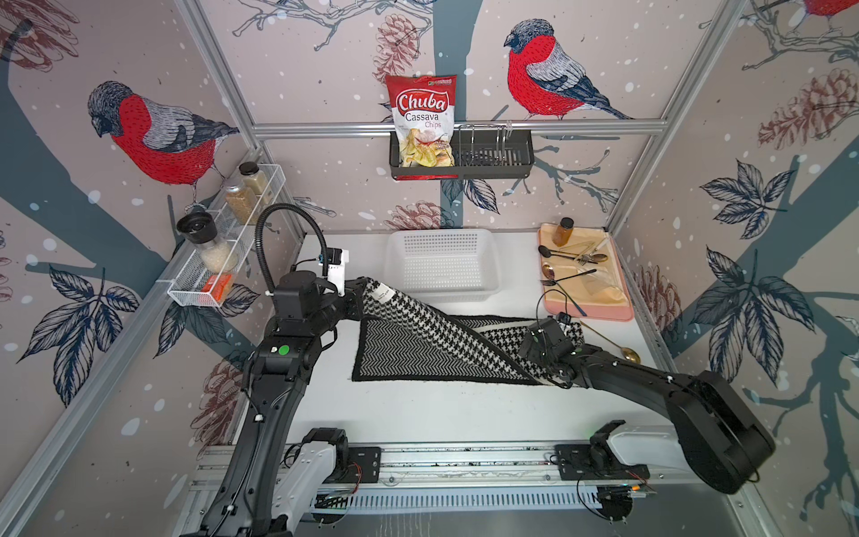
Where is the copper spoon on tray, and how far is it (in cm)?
(547, 270), 108.1 cm
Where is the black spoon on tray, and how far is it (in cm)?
(543, 251), 115.0 cm
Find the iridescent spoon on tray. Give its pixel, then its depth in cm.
(596, 256), 113.1 cm
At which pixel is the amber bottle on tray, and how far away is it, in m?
(562, 234), 1.146 m
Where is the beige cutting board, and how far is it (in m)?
(587, 268), 1.111 m
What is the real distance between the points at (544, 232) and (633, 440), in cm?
75.3
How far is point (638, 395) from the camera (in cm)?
52.2
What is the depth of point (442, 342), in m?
0.832
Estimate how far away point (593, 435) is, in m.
0.690
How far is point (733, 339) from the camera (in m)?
0.763
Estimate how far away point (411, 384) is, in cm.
88.0
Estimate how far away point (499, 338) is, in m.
0.939
